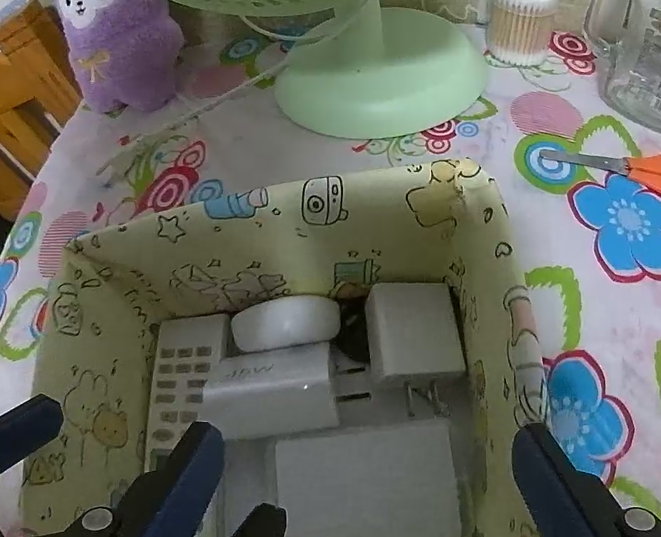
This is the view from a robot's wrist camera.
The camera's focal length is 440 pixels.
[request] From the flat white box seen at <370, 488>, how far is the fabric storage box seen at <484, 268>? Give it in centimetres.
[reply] Around 10.0 cm.
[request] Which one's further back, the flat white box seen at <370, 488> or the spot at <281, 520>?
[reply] It's the flat white box seen at <370, 488>.
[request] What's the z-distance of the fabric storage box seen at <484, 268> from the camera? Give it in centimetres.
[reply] About 15.3 cm from the camera.
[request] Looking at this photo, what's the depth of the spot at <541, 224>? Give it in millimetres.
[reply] Roughly 249 mm.
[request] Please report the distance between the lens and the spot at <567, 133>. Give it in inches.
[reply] It's about 11.1 in away.
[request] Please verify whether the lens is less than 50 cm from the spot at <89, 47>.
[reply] yes
